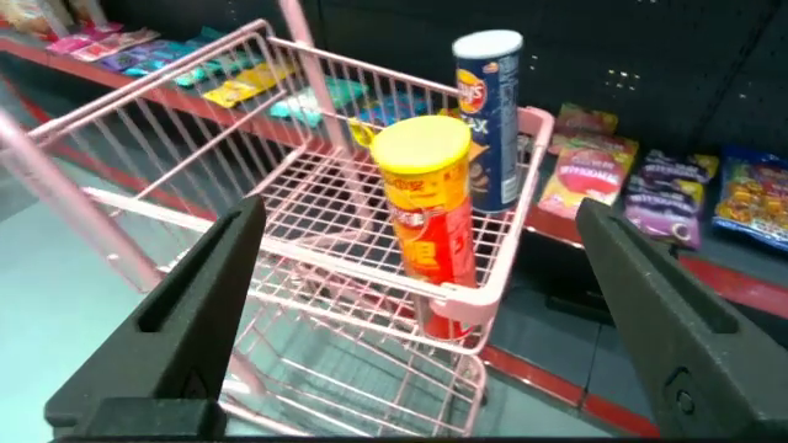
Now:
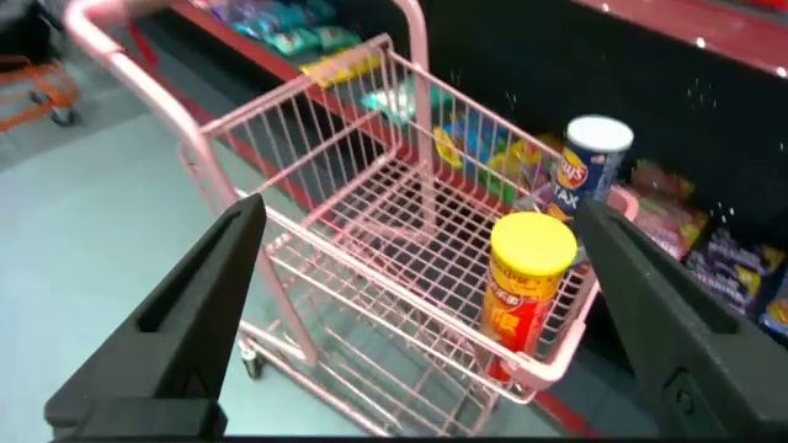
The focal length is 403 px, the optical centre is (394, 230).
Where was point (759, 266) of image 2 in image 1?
[697, 175]
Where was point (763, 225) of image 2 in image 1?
[691, 138]
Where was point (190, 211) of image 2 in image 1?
[122, 276]
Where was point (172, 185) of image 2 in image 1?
[99, 254]
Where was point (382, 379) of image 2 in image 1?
[359, 401]
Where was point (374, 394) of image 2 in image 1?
[354, 419]
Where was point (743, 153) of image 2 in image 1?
[650, 70]
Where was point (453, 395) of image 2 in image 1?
[439, 398]
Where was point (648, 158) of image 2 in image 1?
[567, 101]
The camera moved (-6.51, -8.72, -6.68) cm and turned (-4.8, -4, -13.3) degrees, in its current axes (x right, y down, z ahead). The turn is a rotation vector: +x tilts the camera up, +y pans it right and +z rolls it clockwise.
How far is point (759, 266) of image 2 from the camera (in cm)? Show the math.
Same point in image 1: (697, 175)
Lens distortion: small
Without the rotation = (697, 175) rotated by (4.8, 4, 13.3) degrees = (755, 216)
Disparity in y = 216 − 266 = -50 px
Pixels from centre = 216 − 230 = -14 px
Depth = (focal length × move down − pixels from centre × move ahead) / disparity = (403 × (-8.72) − (-14) × (-6.68)) / (-50) = (-3514.16 − 93.52) / (-50) = -3607.68 / (-50) = 72.2 cm
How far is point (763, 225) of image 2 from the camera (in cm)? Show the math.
Same point in image 1: (691, 138)
Lens distortion: small
Without the rotation = (691, 138) rotated by (4.8, 4, 13.3) degrees = (761, 176)
Disparity in y = 176 − 225 = -49 px
Pixels from centre = 176 − 230 = -54 px
Depth = (focal length × move down − pixels from centre × move ahead) / disparity = (403 × (-8.72) − (-54) × (-6.68)) / (-49) = (-3514.16 − 360.72) / (-49) = -3874.88 / (-49) = 79.1 cm
